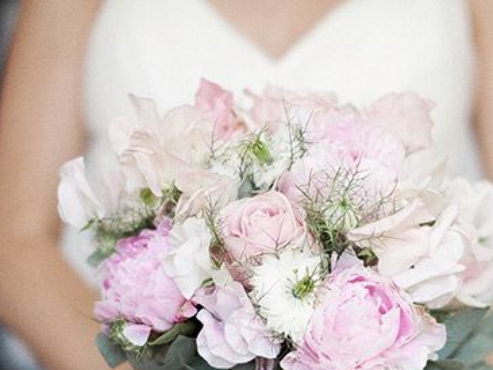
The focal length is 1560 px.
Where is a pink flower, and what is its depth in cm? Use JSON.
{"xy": [364, 335], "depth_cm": 86.1}
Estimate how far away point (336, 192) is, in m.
0.893
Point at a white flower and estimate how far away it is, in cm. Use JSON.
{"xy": [287, 289], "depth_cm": 87.6}
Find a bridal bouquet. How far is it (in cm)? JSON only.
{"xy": [296, 285], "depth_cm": 87.6}
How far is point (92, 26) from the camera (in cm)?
118.0
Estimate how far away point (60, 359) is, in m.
1.118
